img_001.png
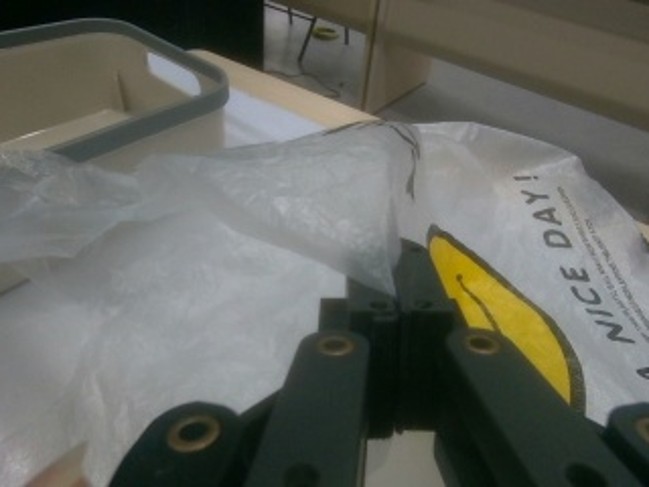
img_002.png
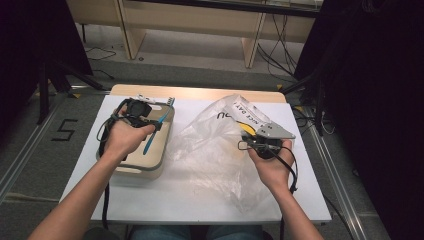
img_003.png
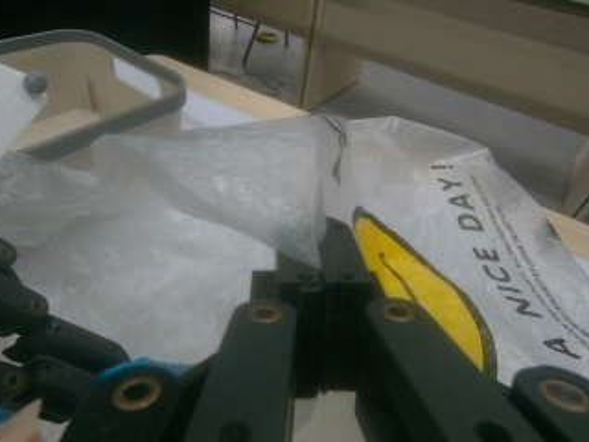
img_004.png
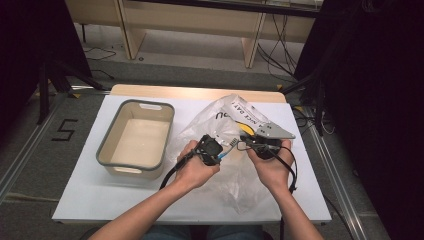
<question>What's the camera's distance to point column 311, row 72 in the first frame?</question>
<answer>about 226 cm</answer>
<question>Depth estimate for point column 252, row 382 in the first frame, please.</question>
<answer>about 25 cm</answer>
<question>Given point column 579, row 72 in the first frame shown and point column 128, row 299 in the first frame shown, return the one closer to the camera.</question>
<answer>point column 128, row 299 in the first frame shown</answer>
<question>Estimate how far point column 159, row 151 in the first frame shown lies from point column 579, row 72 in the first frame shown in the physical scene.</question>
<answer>about 147 cm</answer>
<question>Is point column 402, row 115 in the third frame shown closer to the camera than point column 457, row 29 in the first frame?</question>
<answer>no</answer>
